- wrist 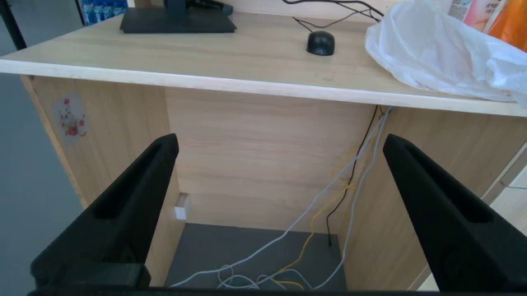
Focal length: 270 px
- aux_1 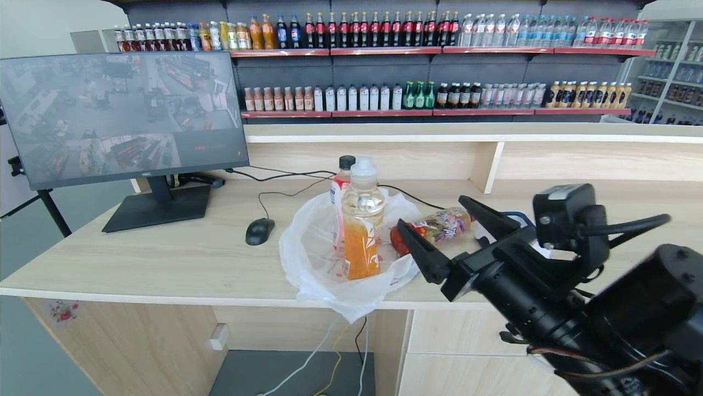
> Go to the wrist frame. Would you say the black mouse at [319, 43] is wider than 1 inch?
Yes.
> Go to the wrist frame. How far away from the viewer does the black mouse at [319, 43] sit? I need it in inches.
19.6 inches.
